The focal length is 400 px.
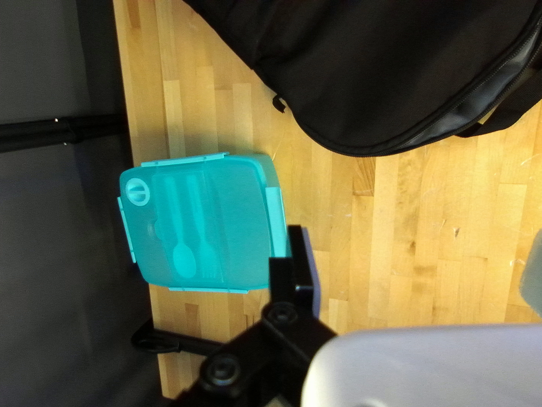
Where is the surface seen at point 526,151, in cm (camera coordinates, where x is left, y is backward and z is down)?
(-28.8, -46.4, -5.8)

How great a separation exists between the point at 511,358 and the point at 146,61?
0.620 meters

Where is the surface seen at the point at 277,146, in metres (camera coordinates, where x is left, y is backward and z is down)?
(-0.009, -0.561, -0.079)

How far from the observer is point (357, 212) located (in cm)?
54.7

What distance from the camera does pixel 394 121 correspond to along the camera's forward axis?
0.414 metres

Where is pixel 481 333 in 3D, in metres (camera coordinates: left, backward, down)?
(-0.042, -0.080, 0.026)

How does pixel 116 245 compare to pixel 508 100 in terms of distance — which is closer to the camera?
pixel 508 100

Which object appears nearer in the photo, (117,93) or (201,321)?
(201,321)

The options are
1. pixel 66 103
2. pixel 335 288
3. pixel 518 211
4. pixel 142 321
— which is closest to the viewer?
pixel 518 211

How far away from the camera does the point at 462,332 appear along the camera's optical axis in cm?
8.1

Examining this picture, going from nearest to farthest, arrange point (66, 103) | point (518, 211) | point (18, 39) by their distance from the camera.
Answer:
point (518, 211)
point (18, 39)
point (66, 103)

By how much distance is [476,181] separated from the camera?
1.604 ft

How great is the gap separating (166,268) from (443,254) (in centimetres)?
38.0

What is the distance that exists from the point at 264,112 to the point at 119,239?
1.570 feet

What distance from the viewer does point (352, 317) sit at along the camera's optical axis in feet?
1.942

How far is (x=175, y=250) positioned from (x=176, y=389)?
37.7cm

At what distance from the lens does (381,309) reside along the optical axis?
573 millimetres

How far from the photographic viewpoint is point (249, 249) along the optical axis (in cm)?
49.9

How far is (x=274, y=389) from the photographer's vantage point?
10.4 cm

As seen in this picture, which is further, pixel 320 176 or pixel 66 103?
pixel 66 103

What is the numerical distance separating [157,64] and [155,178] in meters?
0.182

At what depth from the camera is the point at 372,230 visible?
0.547 metres

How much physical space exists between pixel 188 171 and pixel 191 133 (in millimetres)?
120
